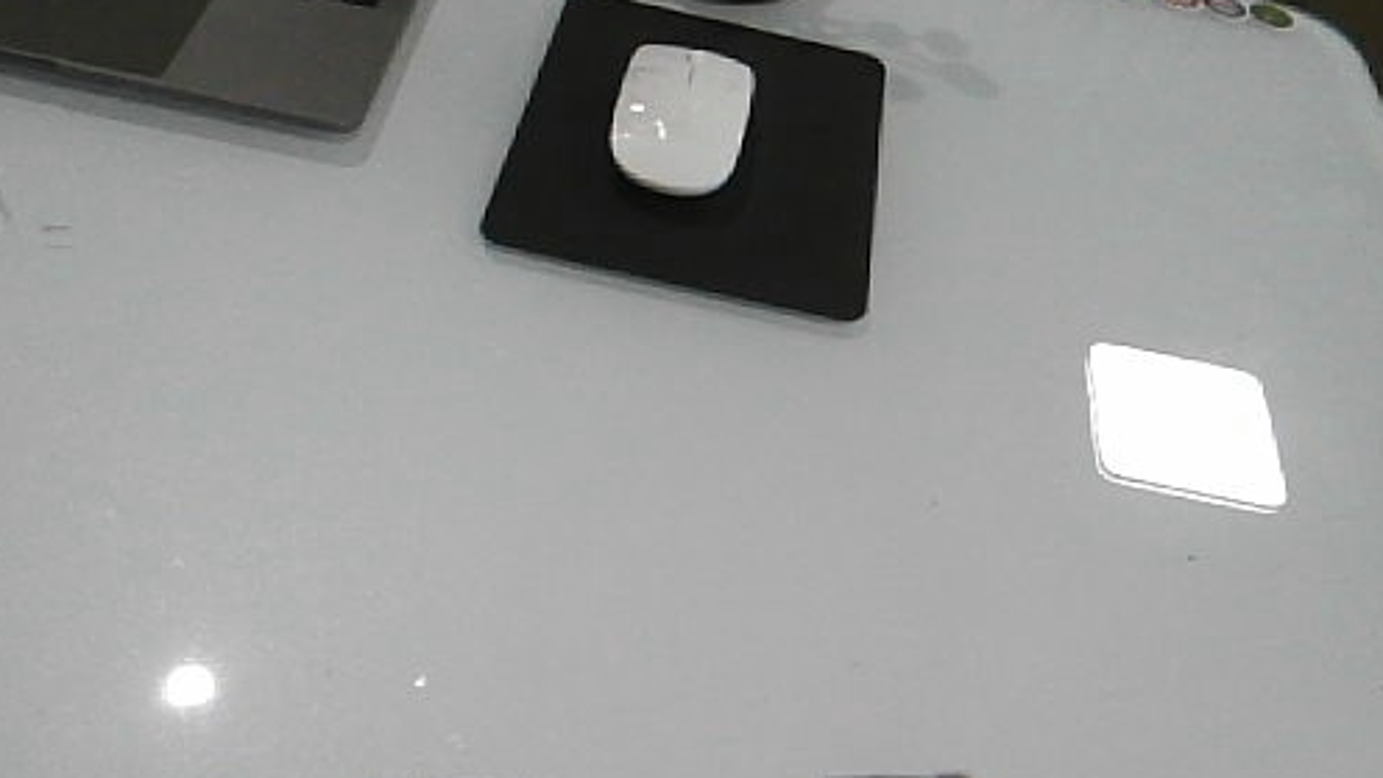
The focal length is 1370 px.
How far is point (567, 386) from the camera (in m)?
0.519
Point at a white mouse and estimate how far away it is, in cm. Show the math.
Pixel: (687, 98)
Edge pixels: (618, 105), (742, 136)
Span in the image = √((742 − 618)² + (136 − 105)²) = 128 px
Physical span ≈ 5.7 cm
Distance from the camera = focal length × physical span ÷ span in the image = 1370 × 5.7 ÷ 128 = 61.0 cm
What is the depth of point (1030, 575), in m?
0.495
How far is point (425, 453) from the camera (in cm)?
48.7
